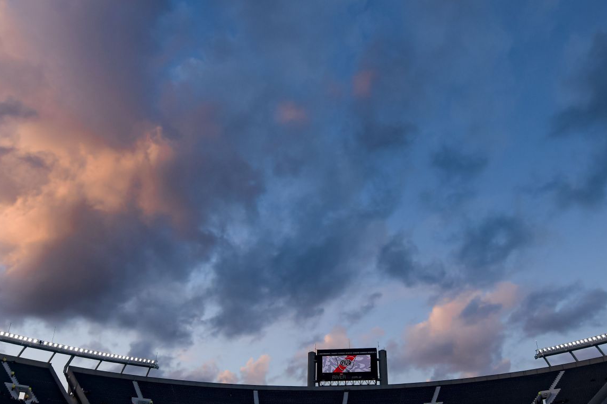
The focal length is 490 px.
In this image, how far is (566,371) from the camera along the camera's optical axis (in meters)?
70.4

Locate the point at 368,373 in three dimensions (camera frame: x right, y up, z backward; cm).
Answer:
(1031, -2731, -7554)

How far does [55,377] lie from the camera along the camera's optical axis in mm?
71124

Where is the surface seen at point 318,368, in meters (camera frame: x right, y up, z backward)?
(2.37, -26.95, -76.36)

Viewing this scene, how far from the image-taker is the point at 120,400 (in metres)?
72.2

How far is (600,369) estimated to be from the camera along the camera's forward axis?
2595 inches

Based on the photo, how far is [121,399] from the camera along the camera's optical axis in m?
72.4

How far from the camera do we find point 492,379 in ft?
253

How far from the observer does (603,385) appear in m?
62.4

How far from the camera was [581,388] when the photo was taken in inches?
2542

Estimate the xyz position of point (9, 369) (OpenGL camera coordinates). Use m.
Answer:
(-41.46, -23.78, -66.80)

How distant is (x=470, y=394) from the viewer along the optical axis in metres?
74.9
